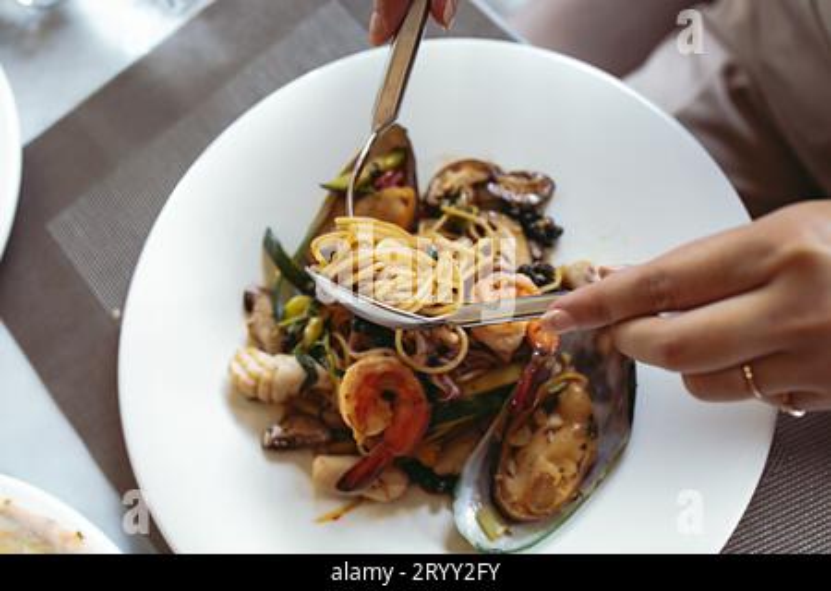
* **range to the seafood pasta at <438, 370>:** 55.7 centimetres.
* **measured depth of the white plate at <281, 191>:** 58.5 centimetres.
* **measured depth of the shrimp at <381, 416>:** 54.7 centimetres.
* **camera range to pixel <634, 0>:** 67.0 centimetres.
